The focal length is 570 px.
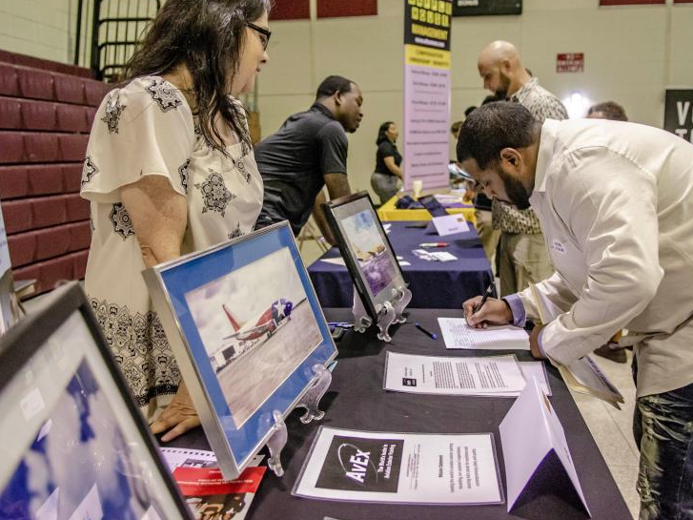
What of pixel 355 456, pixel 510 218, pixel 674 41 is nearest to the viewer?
pixel 355 456

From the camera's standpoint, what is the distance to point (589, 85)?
864 cm

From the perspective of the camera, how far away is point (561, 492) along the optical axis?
0.73 metres

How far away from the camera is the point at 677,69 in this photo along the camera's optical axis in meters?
8.52

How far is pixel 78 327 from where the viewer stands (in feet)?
1.45

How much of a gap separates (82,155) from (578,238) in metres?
4.58

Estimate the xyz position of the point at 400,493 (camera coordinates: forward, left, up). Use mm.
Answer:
(747, -72, -310)

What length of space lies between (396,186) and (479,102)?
9.34 ft

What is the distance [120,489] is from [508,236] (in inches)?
106

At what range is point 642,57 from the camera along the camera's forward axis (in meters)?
8.50

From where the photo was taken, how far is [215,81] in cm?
109

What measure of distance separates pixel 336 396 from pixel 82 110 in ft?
14.8

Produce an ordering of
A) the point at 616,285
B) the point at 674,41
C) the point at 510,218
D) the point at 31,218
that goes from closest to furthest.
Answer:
the point at 616,285, the point at 510,218, the point at 31,218, the point at 674,41

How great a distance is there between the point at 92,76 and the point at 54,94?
913mm

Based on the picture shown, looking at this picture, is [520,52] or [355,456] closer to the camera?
[355,456]

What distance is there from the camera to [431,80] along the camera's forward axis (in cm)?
427

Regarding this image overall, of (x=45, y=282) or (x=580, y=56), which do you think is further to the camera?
(x=580, y=56)

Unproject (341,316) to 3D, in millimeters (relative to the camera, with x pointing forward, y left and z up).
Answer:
(1621, 13, -161)

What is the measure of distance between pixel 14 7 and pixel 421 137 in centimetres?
335

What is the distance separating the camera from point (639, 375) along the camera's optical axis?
1220 mm

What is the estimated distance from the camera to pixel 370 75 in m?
9.01

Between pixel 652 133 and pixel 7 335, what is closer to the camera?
pixel 7 335

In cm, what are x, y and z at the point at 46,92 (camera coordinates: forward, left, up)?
(435, 229, 128)
